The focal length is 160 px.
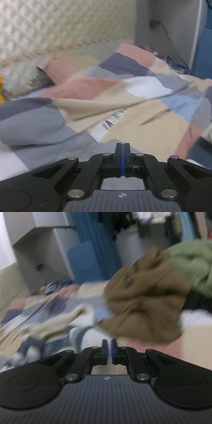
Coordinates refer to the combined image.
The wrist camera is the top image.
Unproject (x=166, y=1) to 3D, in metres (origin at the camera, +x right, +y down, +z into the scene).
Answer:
(0.533, -0.985, 1.153)

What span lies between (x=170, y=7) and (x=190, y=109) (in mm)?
1179

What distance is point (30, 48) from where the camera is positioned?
1.862 ft

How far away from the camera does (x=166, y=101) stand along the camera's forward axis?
50.3 cm

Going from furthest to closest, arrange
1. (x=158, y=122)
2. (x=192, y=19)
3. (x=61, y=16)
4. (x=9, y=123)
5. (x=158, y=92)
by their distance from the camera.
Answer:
1. (x=192, y=19)
2. (x=61, y=16)
3. (x=158, y=92)
4. (x=158, y=122)
5. (x=9, y=123)

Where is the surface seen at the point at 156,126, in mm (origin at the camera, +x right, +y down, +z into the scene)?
(139, 55, 416)

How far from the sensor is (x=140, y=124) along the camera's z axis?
41.4 centimetres

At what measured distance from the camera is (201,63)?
3.961ft

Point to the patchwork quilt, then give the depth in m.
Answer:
(73, 112), 0.370 m

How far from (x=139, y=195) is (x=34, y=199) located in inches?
1.74

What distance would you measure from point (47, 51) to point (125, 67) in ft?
1.15

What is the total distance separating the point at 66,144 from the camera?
34.0cm

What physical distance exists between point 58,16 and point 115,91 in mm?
466

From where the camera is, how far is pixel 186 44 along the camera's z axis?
1.23m

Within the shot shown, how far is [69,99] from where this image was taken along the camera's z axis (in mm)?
359

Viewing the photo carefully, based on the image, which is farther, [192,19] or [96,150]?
[192,19]

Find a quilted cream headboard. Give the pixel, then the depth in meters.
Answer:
(29, 30), 0.528 meters

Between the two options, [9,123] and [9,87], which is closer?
[9,123]

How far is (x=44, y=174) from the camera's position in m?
0.08
